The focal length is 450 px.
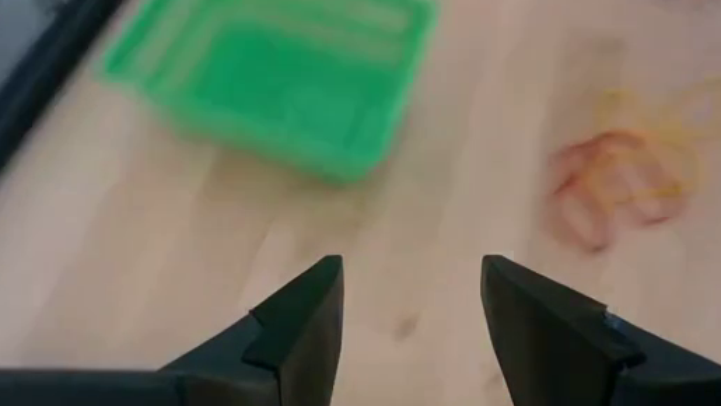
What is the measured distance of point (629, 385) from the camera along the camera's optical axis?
5.5cm

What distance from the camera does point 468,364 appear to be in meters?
0.235

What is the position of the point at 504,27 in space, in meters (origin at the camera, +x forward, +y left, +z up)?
(0.322, -0.103, 0.126)

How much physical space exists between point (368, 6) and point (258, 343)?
242mm

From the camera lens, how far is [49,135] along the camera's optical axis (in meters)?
0.278

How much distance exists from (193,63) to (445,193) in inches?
7.01

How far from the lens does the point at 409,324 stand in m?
0.242

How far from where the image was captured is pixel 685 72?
311 mm

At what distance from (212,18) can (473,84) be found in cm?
17.7

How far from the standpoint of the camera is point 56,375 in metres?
0.035

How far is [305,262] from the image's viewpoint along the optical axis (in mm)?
253

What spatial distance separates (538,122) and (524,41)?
67 millimetres

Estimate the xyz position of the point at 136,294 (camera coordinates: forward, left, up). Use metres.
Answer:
(0.244, 0.119, -0.049)

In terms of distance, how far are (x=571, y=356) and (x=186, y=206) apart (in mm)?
237

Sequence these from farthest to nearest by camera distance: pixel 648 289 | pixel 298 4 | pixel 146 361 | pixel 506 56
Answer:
pixel 506 56 > pixel 298 4 > pixel 648 289 > pixel 146 361

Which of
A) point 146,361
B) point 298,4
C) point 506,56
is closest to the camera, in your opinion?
point 146,361

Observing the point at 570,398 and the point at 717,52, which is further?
the point at 717,52

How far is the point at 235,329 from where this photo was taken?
0.069 meters

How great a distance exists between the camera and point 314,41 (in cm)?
29.8

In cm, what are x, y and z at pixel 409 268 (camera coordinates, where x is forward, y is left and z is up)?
(25.3, -2.8, -3.6)

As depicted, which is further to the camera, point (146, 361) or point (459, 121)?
point (459, 121)

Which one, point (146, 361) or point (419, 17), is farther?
point (419, 17)

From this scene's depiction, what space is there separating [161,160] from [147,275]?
7.0 cm
